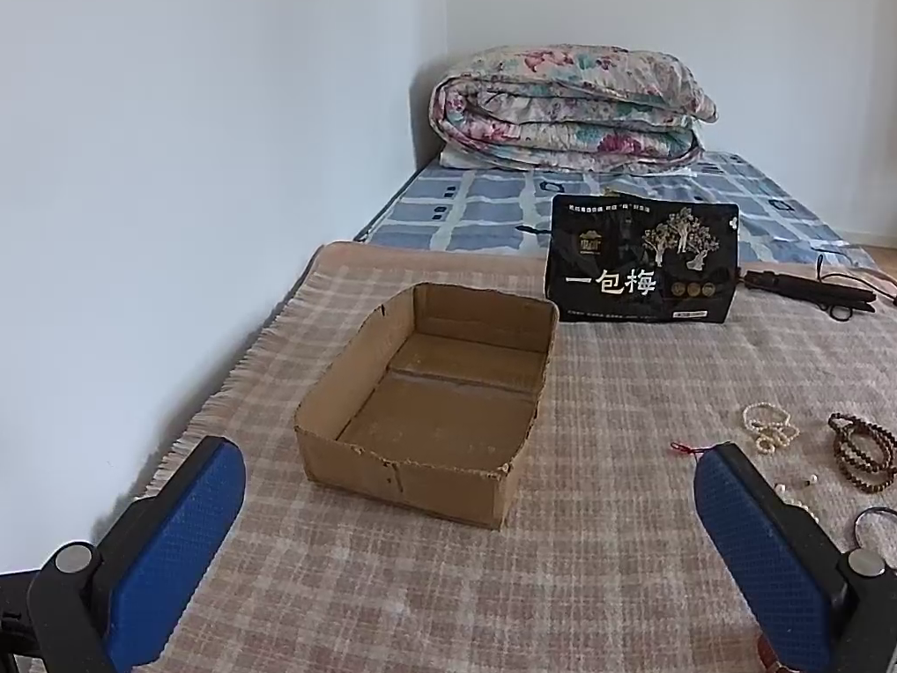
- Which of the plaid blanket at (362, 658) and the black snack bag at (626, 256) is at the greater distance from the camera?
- The black snack bag.
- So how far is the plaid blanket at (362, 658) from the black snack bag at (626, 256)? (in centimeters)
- 50.9 cm.
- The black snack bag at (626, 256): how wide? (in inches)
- 5.9 in.
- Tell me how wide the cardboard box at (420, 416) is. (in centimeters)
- 18.8 cm.
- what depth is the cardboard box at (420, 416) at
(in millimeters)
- 486 mm.
